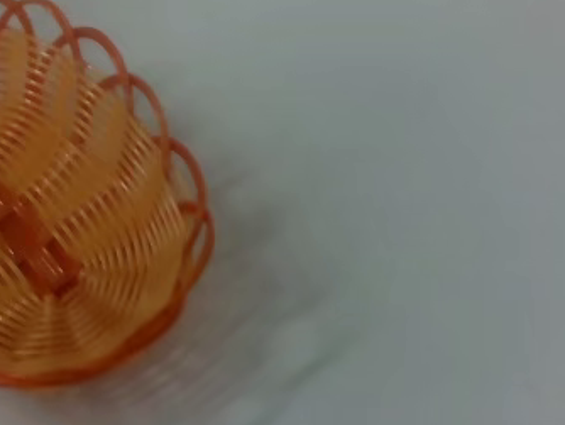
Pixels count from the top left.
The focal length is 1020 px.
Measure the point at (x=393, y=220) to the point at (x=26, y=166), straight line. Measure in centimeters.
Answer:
Estimated: 13.9 cm.
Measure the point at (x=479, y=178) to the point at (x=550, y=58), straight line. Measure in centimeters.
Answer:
Estimated: 6.7 cm.
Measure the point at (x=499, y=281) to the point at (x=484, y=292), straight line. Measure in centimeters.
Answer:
Estimated: 0.7 cm.
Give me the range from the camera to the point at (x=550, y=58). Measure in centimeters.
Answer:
The depth is 42.1 cm.
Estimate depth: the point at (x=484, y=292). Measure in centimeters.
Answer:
Depth: 35.8 cm.
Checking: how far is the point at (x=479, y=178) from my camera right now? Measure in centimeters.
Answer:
About 38.7 cm from the camera.
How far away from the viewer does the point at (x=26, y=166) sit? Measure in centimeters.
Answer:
Looks like 38.5 cm.
